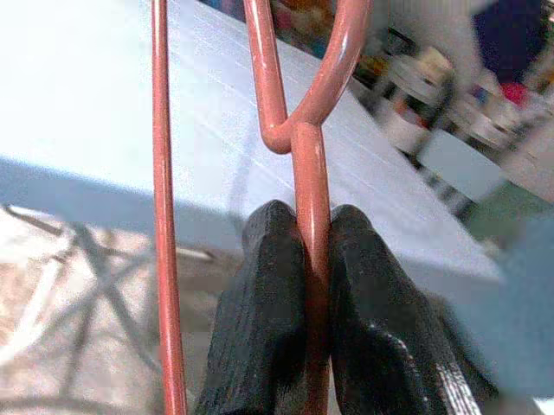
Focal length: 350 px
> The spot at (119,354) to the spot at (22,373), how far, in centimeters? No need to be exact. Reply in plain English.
Going straight from the spot at (119,354) to the spot at (22,373) covers 19 centimetres.
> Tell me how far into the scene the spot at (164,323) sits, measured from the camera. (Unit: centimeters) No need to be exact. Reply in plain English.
Relative to the camera, the spot at (164,323) sits at a depth of 11 centimetres.
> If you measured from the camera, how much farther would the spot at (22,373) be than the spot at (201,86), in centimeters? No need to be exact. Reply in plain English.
The difference in camera distance, the spot at (22,373) minus the spot at (201,86), is 33 centimetres.
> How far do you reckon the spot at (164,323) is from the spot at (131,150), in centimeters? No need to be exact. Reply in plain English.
Going straight from the spot at (164,323) to the spot at (131,150) covers 17 centimetres.
